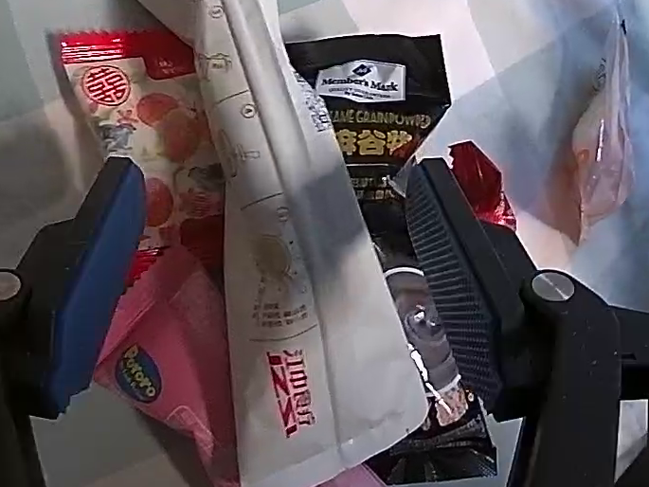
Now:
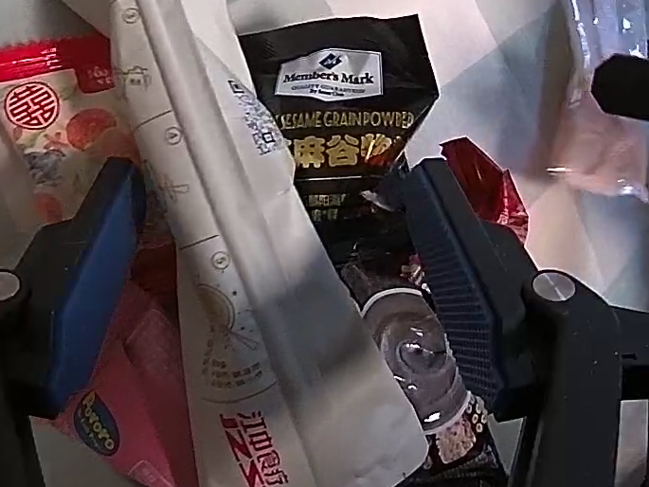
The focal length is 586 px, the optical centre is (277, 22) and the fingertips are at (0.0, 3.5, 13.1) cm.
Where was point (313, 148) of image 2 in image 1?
[346, 139]
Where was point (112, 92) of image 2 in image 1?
[183, 78]
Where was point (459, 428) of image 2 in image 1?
[454, 394]
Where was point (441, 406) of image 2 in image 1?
[440, 373]
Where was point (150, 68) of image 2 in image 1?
[231, 56]
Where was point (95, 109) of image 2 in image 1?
[160, 93]
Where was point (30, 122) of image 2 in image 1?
[105, 99]
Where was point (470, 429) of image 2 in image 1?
[463, 397]
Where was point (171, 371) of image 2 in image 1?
[213, 325]
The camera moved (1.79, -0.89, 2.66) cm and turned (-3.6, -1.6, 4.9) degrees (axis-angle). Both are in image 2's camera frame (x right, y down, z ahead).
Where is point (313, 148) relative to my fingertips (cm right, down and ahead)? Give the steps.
Match in image 1: (346, 139)
Lens distortion: small
With the camera's turn undone = (346, 139) rotated by (3.6, 1.6, -4.9) degrees = (370, 95)
Parallax in x = 370 − 313 = 57 px
Pixels from centre = 370 − 277 = 93 px
Depth = (focal length × move right − pixels from centre × move ahead) / parallax = (586 × 1.79 − 93 × 2.66) / 57 = (1048.94 − 247.38) / 57 = 801.56 / 57 = 14.1 cm
Right of the camera = (x − centre x) × depth / focal length = (313 − 277) × 14.1 / 586 = 0.9 cm
Down from the camera = (y − centre y) × depth / focal length = (148 − 22) × 14.1 / 586 = 3.0 cm
Offset = (right, down, depth) − fingertips = (0.9, 3.0, 14.1) − (0.0, 3.5, 13.1) = (0.9, -0.5, 1.0) cm
Between the fingers? maybe
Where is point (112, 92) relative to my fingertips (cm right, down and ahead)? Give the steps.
Match in image 1: (183, 78)
Lens distortion: small
With the camera's turn undone = (183, 78) rotated by (3.6, 1.6, -4.9) degrees = (204, 48)
Parallax in x = 204 − 112 = 92 px
Pixels from centre = 204 − 277 = -73 px
Depth = (focal length × move right − pixels from centre × move ahead) / parallax = (586 × 1.79 − (-73) × 2.66) / 92 = (1048.94 − (-194.18)) / 92 = 1243.12 / 92 = 13.5 cm
Right of the camera = (x − centre x) × depth / focal length = (112 − 277) × 13.5 / 586 = -3.8 cm
Down from the camera = (y − centre y) × depth / focal length = (92 − 22) × 13.5 / 586 = 1.6 cm
Offset = (right, down, depth) − fingertips = (-3.8, 1.6, 13.5) − (0.0, 3.5, 13.1) = (-3.8, -1.9, 0.4) cm
Between the fingers? maybe
